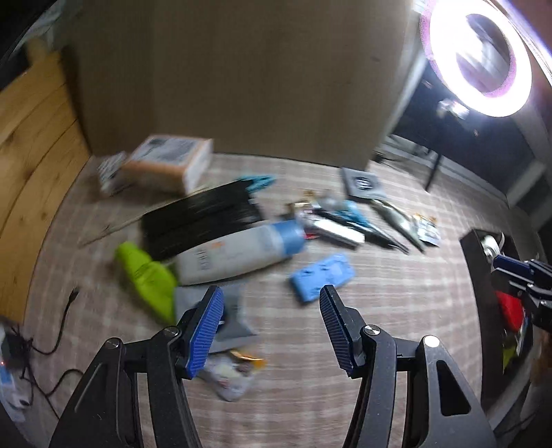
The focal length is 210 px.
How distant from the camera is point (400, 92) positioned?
0.744 feet

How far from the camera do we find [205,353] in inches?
3.08

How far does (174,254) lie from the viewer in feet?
0.69

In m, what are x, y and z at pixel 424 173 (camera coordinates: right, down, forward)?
(0.361, -0.142, 0.393)

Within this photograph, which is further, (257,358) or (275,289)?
(275,289)

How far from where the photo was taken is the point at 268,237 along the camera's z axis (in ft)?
0.70

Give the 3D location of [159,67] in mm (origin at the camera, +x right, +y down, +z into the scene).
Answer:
(-149, -219, 184)

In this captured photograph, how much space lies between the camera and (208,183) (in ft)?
0.90

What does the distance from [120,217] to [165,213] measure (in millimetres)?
71

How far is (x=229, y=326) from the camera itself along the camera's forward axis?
0.573ft

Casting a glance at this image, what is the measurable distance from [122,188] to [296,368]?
0.32 m

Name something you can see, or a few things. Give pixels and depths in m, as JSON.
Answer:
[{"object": "blue case", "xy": [322, 275], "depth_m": 0.223}]

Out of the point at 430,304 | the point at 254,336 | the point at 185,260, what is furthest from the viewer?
the point at 430,304

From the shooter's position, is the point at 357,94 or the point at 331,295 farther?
the point at 357,94

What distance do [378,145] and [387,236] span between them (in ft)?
0.51

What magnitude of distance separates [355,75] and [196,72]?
213mm

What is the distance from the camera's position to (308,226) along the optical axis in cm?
24.7

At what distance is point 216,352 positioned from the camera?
6.35 inches
